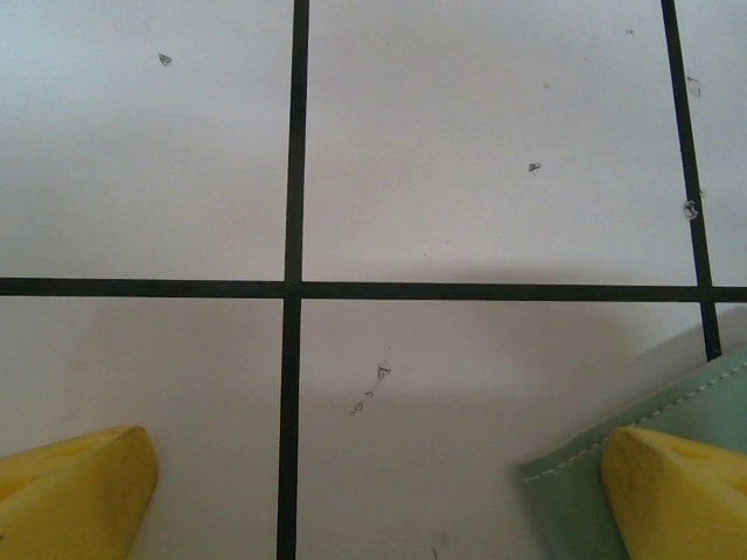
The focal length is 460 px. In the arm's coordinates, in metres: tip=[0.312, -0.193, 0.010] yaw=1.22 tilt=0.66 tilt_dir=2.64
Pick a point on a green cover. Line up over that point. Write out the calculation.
Green cover: pixel (702, 407)
Where the gripper would land: (375, 446)
Gap right in the image: about 0.071 m
Gap up in the image: about 0.008 m
Image right, in the arm's axes = (cos(yaw), sin(yaw)) = (cos(1.22), sin(1.22)) = (0.344, 0.939)
Image up, in the arm's axes = (-sin(yaw), cos(yaw)) = (-0.939, 0.344)
Move = gap right * image right + gap up * image up = 0.071 * (0.344, 0.939) + 0.008 * (-0.939, 0.344) = (0.017, 0.069) m
New position = tip + move = (0.312, -0.193) + (0.017, 0.069) = (0.329, -0.124) m
Distance to move = sqrt(0.017^2 + 0.069^2) = 0.071 m
Lined up already (within 0.02 m)? 0.071 >= 0.02, so no
